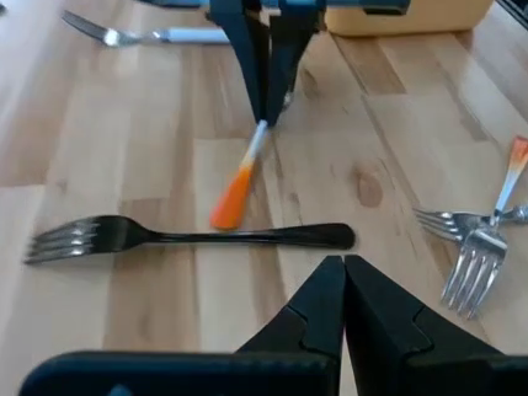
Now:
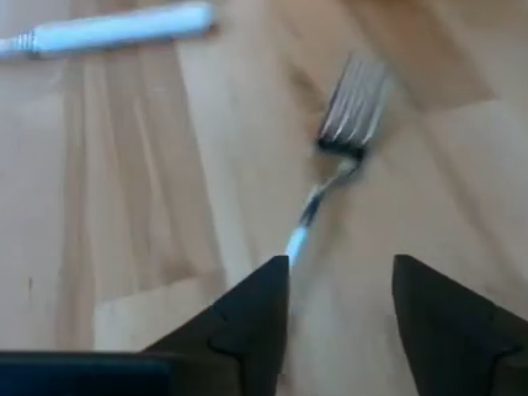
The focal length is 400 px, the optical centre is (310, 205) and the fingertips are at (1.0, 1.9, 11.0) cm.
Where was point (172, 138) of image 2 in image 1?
[236, 85]
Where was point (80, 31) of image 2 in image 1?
[191, 33]
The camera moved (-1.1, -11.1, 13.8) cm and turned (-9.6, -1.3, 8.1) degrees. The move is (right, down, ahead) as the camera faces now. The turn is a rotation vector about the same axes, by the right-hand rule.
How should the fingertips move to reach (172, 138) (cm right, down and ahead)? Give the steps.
Match in image 1: (236, 85)
Lens distortion: small
Without the rotation = (236, 85) rotated by (9.6, 1.3, -8.1) degrees = (219, 20)
Parallax in y = 20 - 138 = -118 px
Pixels from centre = 20 - 205 = -185 px
Depth = (focal length × move down - pixels from centre × move ahead) / parallax = (400 × (-11.1) - (-185) × 13.8) / (-118) = (-4440 - (-2553)) / (-118) = -1887 / (-118) = 16.0 cm
Right of the camera = (x - centre x) × depth / focal length = (172 - 310) × 16.0 / 400 = -5.5 cm
Down from the camera = (y - centre y) × depth / focal length = (138 - 205) × 16.0 / 400 = -2.7 cm
From the fingertips = (right, down, depth) - fingertips = (-5.5, -2.7, 16.0) - (1.0, 1.9, 11.0) = (-6.5, -4.6, 5.0) cm
Between the fingers? no
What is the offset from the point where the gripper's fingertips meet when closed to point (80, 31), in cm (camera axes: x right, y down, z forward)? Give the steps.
Match in image 1: (191, 33)
Lens distortion: small
Without the rotation = (191, 33) rotated by (9.6, 1.3, -8.1) degrees = (161, -31)
Parallax in x = 161 - 80 = 81 px
Pixels from centre = 161 - 310 = -149 px
Depth = (focal length × move right - pixels from centre × move ahead) / parallax = (400 × (-1.1) - (-149) × 13.8) / 81 = (-440 - (-2056.2)) / 81 = 1616.2 / 81 = 20.0 cm
Right of the camera = (x - centre x) × depth / focal length = (80 - 310) × 20.0 / 400 = -11.5 cm
Down from the camera = (y - centre y) × depth / focal length = (31 - 205) × 20.0 / 400 = -8.7 cm
From the fingertips = (right, down, depth) - fingertips = (-11.5, -8.7, 20.0) - (1.0, 1.9, 11.0) = (-12.5, -10.6, 9.0) cm
Between the fingers? no
